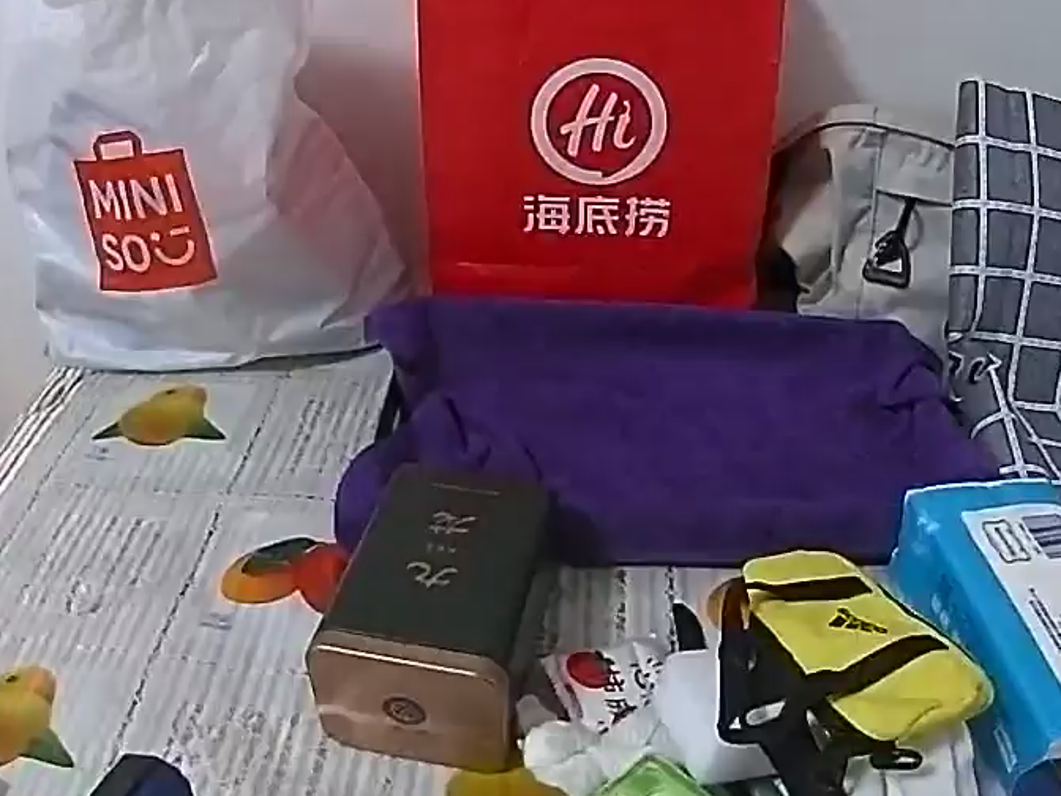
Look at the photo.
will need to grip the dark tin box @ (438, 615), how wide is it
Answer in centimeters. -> I'd say 8.1 cm.
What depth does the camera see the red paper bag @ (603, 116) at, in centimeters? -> About 58.0 cm from the camera.
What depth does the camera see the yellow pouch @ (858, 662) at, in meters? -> I'd say 0.346 m.
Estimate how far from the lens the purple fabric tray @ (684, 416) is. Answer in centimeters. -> Its depth is about 59.8 cm.
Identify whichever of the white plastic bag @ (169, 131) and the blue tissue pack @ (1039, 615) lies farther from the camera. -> The more distant is the white plastic bag.
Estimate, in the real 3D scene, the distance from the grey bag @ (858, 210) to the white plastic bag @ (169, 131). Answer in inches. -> Looks like 17.7 in.
